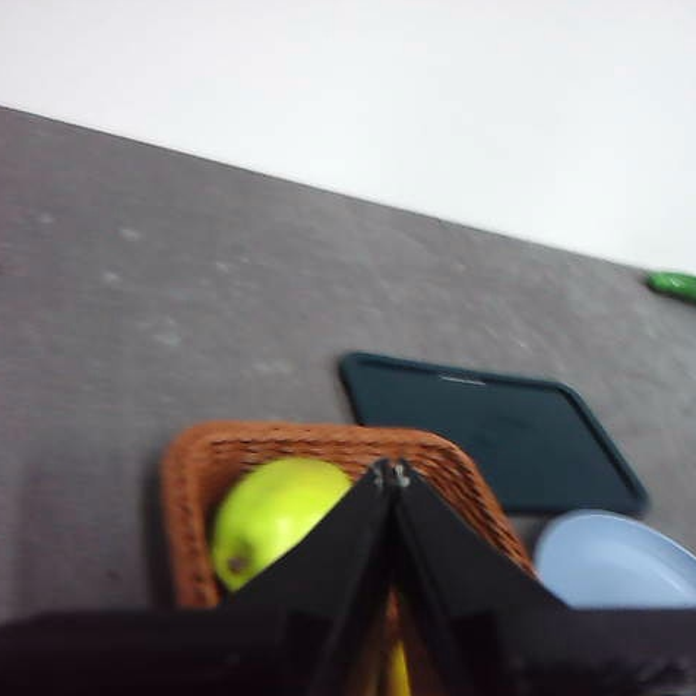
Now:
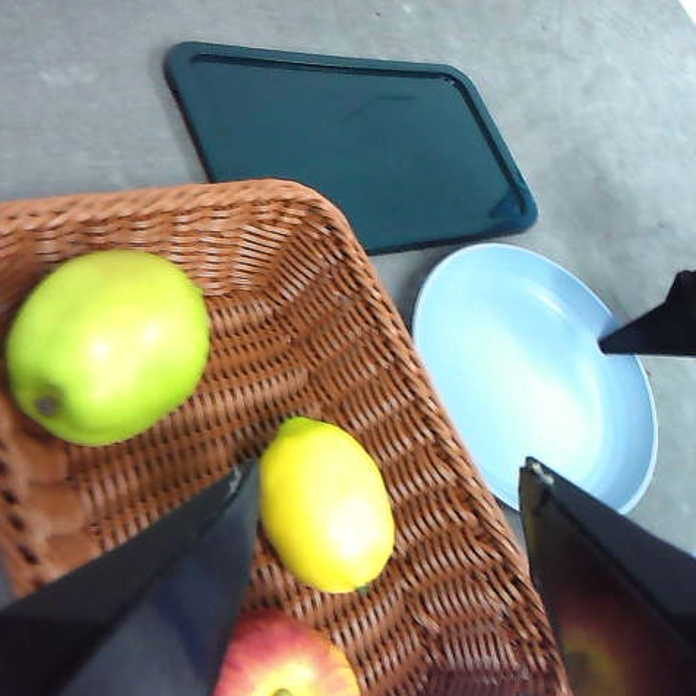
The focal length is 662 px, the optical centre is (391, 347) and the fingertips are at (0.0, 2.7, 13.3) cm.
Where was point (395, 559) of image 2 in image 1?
out of view
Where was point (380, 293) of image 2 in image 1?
[506, 525]
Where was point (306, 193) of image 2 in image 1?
[444, 443]
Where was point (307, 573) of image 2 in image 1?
out of view
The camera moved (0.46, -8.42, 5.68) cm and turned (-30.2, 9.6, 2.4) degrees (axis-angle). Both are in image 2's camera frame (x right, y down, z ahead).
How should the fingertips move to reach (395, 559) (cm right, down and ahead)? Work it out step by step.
Match in image 1: out of view, so can't triangulate
Estimated depth ~ 34.2 cm
Right of the camera = (x - centre x) * depth / focal length = (395 - 391) * 34.2 / 662 = 0.2 cm
Down from the camera = (y - centre y) * depth / focal length = (559 - 347) * 34.2 / 662 = 11.0 cm
From the fingertips = (right, down, depth) - fingertips = (0.2, 11.0, 34.2) - (0.0, 2.7, 13.3) = (0.2, 8.3, 20.9) cm
Between the fingers? no
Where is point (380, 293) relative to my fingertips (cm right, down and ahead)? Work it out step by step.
Match in image 1: (506, 525)
Lens distortion: small
Without the rotation = (506, 525) rotated by (30.2, -9.6, -2.4) degrees = (391, 164)
Disparity in y = 164 - 293 = -129 px
Pixels from centre = 164 - 347 = -183 px
Depth = (focal length * move down - pixels from centre * move ahead) / disparity = (662 * (-8.42) - (-183) * 5.68) / (-129) = (-5574.04 - (-1039.44)) / (-129) = -4534.6 / (-129) = 35.2 cm
Right of the camera = (x - centre x) * depth / focal length = (380 - 391) * 35.2 / 662 = -0.6 cm
Down from the camera = (y - centre y) * depth / focal length = (293 - 347) * 35.2 / 662 = -2.9 cm
From the fingertips = (right, down, depth) - fingertips = (-0.6, -2.9, 35.2) - (0.0, 2.7, 13.3) = (-0.6, -5.6, 21.9) cm
Between the fingers? no
